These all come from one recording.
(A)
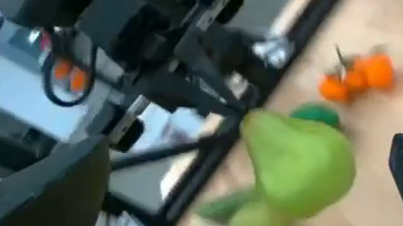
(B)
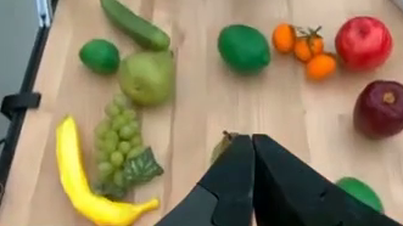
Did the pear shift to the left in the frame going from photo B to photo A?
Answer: no
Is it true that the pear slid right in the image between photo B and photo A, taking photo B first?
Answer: yes
